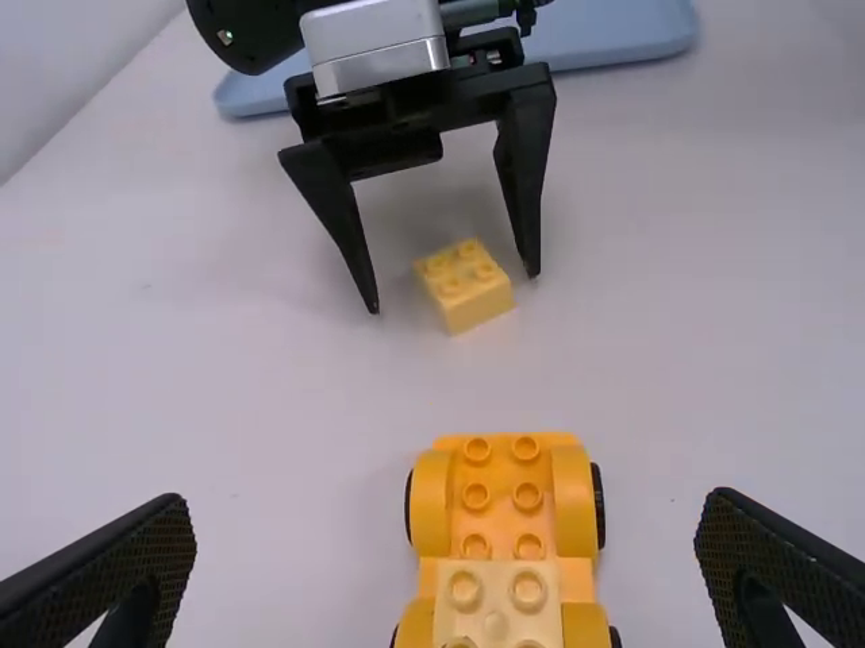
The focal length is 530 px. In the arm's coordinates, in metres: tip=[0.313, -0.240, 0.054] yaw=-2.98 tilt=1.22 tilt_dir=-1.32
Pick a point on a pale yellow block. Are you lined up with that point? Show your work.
Pale yellow block: pixel (495, 604)
Going straight down, the gripper lands at: (495, 603)
Error right in the picture: about 0.000 m
Error up in the picture: about 0.000 m
Picture right, in the arm's axes = (cos(yaw), sin(yaw)) = (cos(-2.98), sin(-2.98)) = (-0.987, -0.161)
Picture up, in the arm's axes = (-sin(yaw), cos(yaw)) = (0.161, -0.987)
Move = error right * picture right + error up * picture up = 0.000 * (-0.987, -0.161) + 0.000 * (0.161, -0.987) = (0.000, 0.000) m
Goal = tip + move = (0.313, -0.240) + (0.000, 0.000) = (0.313, -0.240) m
Length of the move = sqrt(0.000^2 + 0.000^2) = 0.000 m
Lined up (within 0.02 m)? 0.000 < 0.02, so yes
